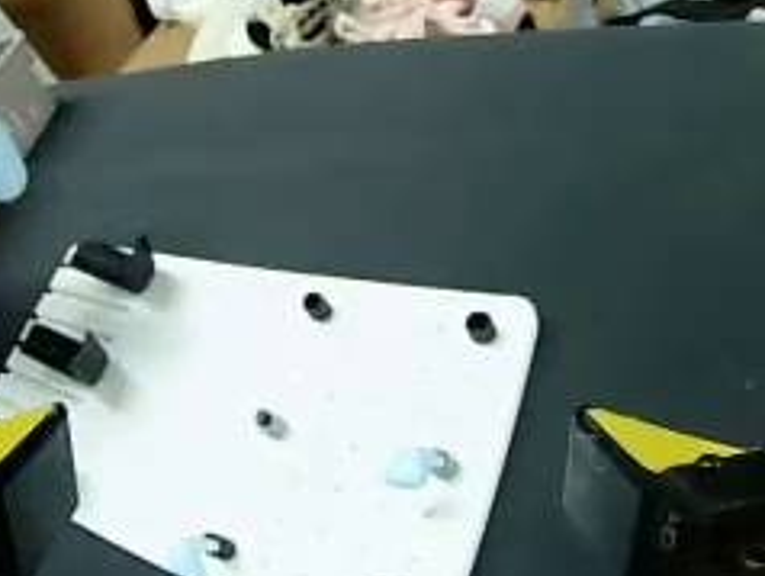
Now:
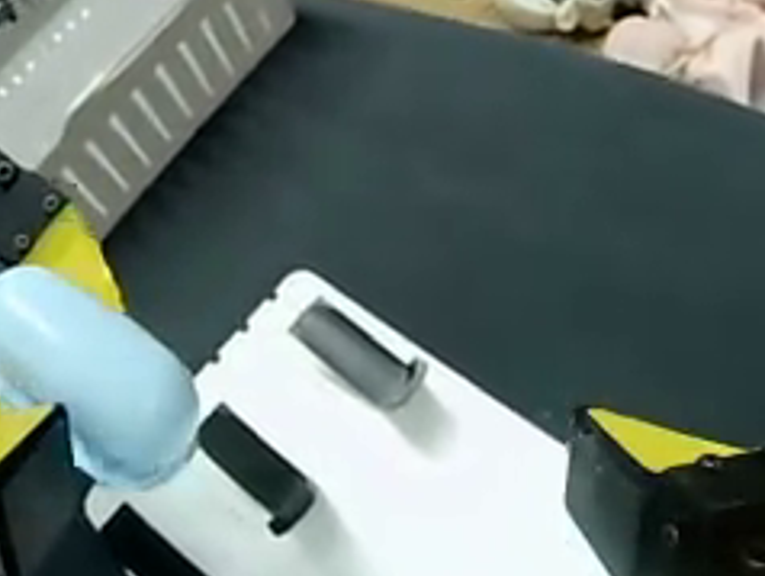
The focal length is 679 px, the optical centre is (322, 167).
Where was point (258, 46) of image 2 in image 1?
[32, 131]
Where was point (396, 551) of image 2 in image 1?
[166, 375]
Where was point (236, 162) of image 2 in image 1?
[29, 206]
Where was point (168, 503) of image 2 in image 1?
hidden
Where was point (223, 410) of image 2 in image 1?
[35, 326]
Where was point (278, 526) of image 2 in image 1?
[82, 380]
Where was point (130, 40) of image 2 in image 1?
out of view
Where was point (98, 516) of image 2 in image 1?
out of view
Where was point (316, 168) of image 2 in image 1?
[81, 188]
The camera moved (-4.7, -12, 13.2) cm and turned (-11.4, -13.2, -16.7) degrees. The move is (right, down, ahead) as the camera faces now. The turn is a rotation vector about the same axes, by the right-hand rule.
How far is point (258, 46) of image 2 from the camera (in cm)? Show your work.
Match in image 1: (32, 131)
Lens distortion: too large to triangulate
Estimated depth ≈ 44.9 cm
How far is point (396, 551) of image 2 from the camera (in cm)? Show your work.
Match in image 1: (166, 375)
Lens distortion: too large to triangulate
Estimated depth ≈ 22.2 cm
